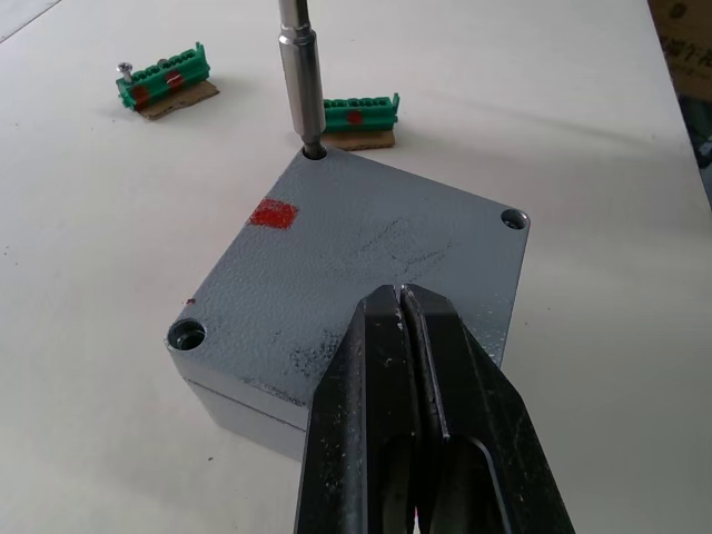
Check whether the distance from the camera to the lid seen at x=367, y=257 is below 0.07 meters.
No.
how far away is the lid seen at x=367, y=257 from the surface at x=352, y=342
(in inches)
1.5
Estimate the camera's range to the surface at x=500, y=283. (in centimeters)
11.3
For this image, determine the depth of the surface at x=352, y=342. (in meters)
0.078
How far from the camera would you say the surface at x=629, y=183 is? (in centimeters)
22.7
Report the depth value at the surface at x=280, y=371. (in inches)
3.7
